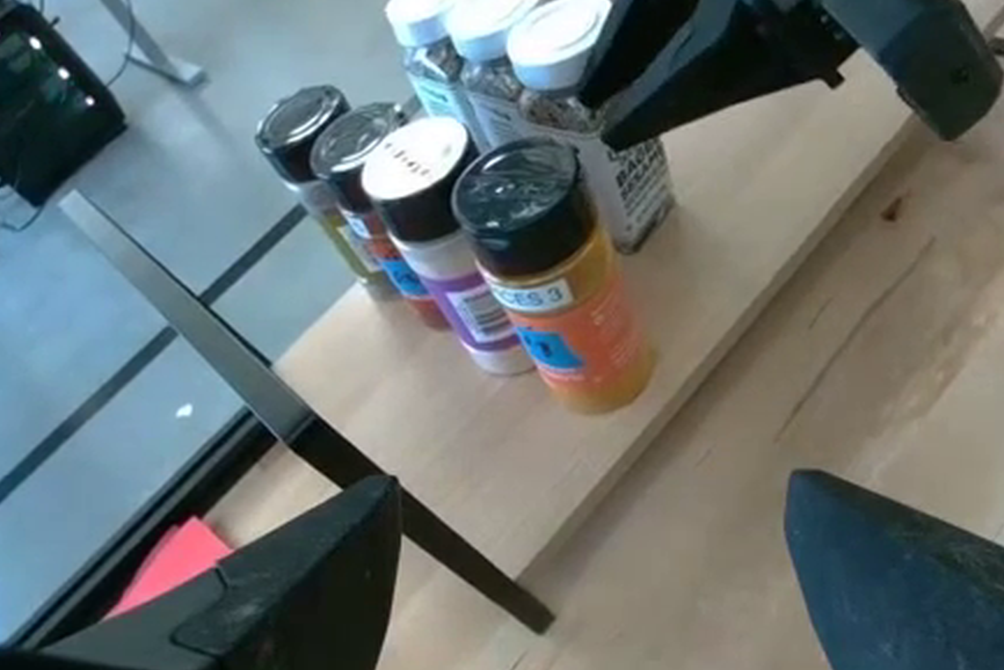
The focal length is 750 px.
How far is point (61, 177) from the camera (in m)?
2.605
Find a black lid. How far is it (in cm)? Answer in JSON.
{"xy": [525, 212], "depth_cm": 23.3}
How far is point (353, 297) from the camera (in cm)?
41.1
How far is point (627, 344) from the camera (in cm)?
29.0
